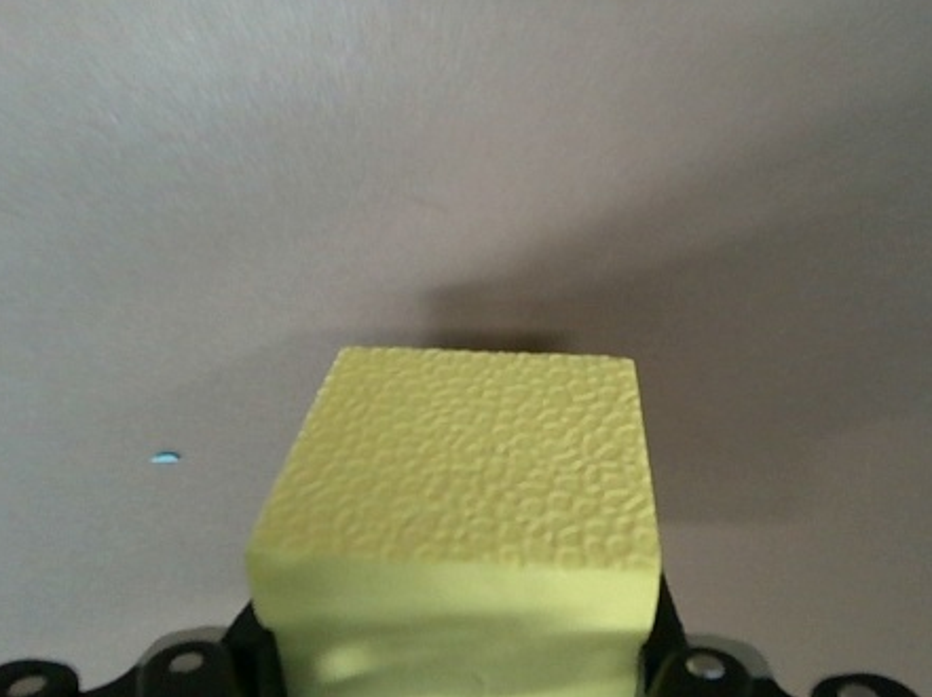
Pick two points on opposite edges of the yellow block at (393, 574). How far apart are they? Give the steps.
Real size ≈ 5.8 cm
Endpoints: (250, 574), (658, 574)
Size in the image = 658 − 250 = 408 px
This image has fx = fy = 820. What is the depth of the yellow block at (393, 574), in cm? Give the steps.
Depth = focal length × real size ÷ size in the image = 820 × 5.8 ÷ 408 = 11.7 cm
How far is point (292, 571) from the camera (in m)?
0.116
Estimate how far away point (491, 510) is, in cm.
12.3
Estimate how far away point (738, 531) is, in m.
0.214
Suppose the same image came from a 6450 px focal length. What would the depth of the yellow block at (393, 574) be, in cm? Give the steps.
Depth = focal length × real size ÷ size in the image = 6450 × 5.8 ÷ 408 = 91.7 cm
